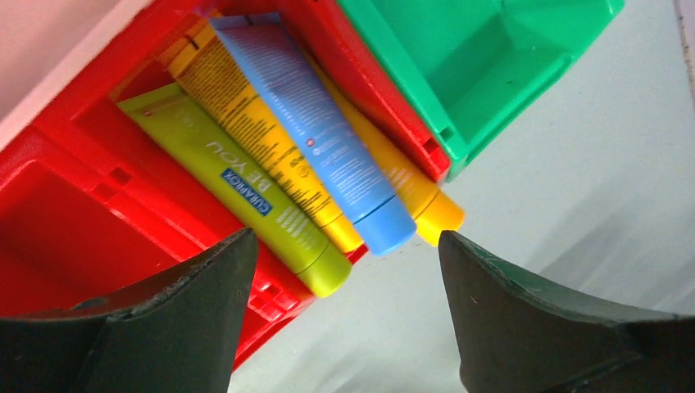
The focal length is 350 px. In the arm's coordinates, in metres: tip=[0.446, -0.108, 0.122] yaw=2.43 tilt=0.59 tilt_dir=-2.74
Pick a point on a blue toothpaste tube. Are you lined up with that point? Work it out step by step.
Blue toothpaste tube: pixel (261, 47)
Spot straight below the gripper: (318, 198)
Offset right in the picture ≈ -0.024 m
Offset up in the picture ≈ 0.080 m
Picture right, in the arm's axes = (cos(yaw), sin(yaw)) = (cos(2.43), sin(2.43)) = (-0.757, 0.653)
Picture up, in the arm's axes = (-sin(yaw), cos(yaw)) = (-0.653, -0.757)
Move = offset right · picture right + offset up · picture up = -0.024 · (-0.757, 0.653) + 0.080 · (-0.653, -0.757) = (-0.034, -0.076) m
New position = tip + move = (0.446, -0.108) + (-0.034, -0.076) = (0.412, -0.184) m
Distance to move = √((-0.034)² + (-0.076)²) = 0.083 m
Lined up (within 0.02 m)? 0.083 ≥ 0.02, so no
